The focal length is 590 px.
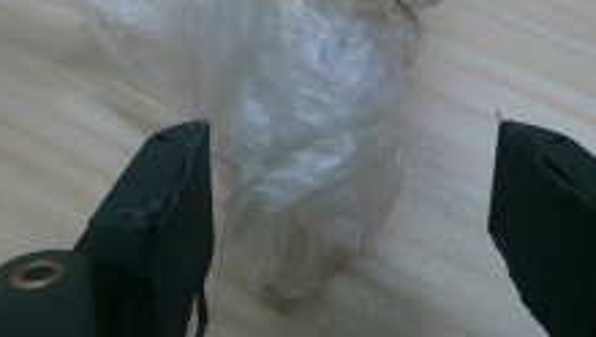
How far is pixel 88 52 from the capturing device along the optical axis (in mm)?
158

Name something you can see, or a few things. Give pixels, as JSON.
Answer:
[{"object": "crumpled clear wrapper", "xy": [311, 85]}]

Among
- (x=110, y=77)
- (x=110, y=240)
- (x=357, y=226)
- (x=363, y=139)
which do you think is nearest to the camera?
(x=110, y=240)

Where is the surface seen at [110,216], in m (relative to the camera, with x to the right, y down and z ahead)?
(-0.022, 0.006, 0.070)

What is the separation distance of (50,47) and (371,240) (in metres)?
0.10

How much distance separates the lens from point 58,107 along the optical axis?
0.497ft

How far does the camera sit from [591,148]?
14.9cm

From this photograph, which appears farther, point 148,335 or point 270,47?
point 270,47

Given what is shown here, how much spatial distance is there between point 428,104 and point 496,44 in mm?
28

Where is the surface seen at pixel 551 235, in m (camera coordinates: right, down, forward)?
(0.035, 0.009, 0.082)

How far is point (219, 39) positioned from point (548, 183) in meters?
0.06

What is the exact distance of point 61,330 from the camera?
58 millimetres

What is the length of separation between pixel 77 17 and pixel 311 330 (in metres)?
0.11

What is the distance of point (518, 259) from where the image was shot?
0.305 feet

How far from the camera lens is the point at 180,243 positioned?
79 millimetres

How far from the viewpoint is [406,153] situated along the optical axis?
14.8 cm

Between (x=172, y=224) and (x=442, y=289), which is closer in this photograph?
(x=172, y=224)

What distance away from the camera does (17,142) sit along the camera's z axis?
0.484 ft
